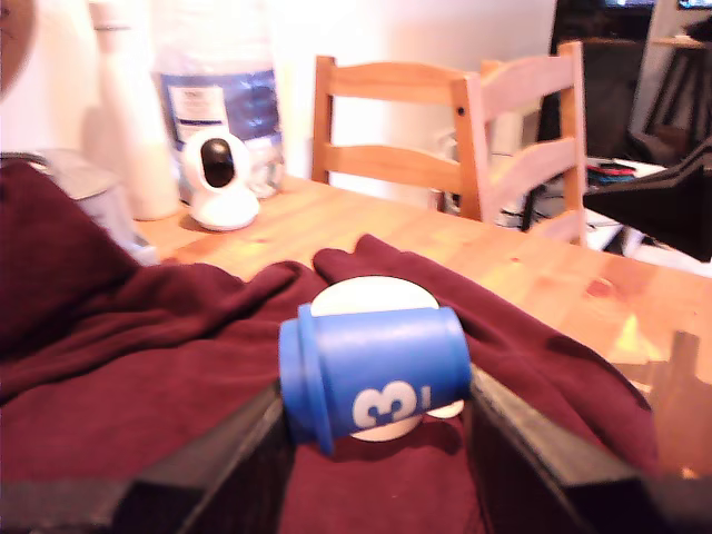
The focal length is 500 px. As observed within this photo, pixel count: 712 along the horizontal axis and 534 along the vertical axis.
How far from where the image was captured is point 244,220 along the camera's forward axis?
645mm

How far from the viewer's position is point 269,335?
424mm

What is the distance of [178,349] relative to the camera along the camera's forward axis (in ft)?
1.375

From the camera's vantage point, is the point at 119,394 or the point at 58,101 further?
the point at 58,101

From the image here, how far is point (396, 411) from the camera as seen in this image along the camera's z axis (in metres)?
0.114

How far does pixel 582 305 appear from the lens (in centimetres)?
46.8

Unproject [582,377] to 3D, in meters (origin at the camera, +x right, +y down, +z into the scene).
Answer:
(0.159, 0.076, 0.361)

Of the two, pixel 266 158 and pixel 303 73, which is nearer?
pixel 266 158

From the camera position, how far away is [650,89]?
7.941ft

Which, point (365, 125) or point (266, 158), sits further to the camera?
point (365, 125)

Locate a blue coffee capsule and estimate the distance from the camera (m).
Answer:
(373, 378), 0.112 m

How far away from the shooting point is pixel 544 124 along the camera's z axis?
1.017 meters

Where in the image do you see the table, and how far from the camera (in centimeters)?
(534, 266), 53.5 centimeters

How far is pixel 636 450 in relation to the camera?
0.979 feet

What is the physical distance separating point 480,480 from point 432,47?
3.718 feet

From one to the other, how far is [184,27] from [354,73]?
1.003 feet

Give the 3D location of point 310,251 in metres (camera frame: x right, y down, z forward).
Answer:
(-0.056, -0.023, 0.583)

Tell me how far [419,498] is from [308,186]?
0.571 meters

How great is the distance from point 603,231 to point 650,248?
0.857 meters
